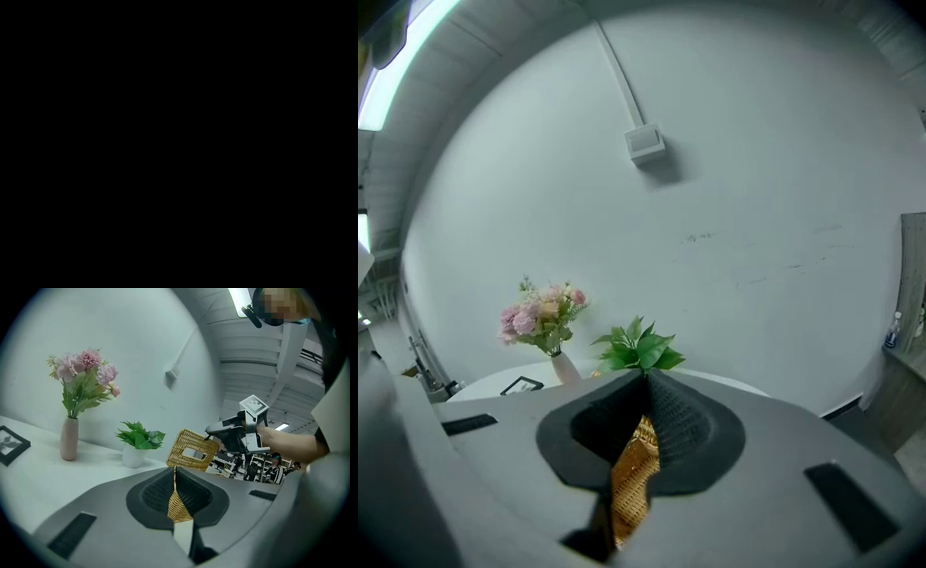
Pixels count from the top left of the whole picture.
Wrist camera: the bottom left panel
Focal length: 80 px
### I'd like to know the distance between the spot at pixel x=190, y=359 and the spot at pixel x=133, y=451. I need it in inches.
approximately 36.0 inches

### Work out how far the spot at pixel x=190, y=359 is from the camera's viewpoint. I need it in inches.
approximately 26.9 inches

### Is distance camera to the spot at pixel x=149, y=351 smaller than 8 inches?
no

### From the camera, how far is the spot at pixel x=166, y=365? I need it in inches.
approximately 19.8 inches

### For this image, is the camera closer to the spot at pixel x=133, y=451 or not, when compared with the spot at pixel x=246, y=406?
no

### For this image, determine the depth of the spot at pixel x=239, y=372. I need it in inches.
approximately 50.2 inches

